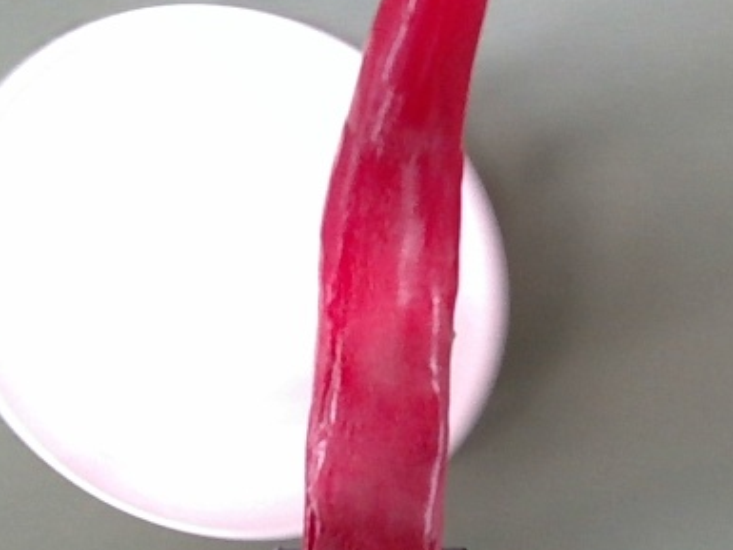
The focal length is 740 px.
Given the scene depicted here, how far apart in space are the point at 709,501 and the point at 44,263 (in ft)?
0.933

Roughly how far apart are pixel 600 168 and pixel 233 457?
0.602 feet

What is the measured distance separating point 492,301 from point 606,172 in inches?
2.55

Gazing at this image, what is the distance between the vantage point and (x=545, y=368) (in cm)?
28.8

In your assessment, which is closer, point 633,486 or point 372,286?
point 372,286

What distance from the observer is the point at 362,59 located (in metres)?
0.115

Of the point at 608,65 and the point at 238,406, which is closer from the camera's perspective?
the point at 608,65

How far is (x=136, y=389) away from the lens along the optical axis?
302 mm

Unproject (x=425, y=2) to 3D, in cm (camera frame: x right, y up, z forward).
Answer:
(0.9, 3.9, 10.6)

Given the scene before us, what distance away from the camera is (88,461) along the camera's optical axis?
29.5cm

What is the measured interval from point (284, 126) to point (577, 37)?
0.106 meters

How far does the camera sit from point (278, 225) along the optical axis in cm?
27.7

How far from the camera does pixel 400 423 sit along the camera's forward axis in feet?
0.405

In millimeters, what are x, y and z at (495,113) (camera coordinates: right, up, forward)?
(46, 57, 262)

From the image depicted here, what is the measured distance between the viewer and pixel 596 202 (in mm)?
268

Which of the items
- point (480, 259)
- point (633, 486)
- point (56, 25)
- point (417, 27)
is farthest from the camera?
point (633, 486)

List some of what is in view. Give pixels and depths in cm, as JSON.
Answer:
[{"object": "plate", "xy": [124, 288], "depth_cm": 29.1}, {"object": "chili", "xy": [381, 324], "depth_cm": 12.0}]

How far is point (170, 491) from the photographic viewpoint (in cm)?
29.8
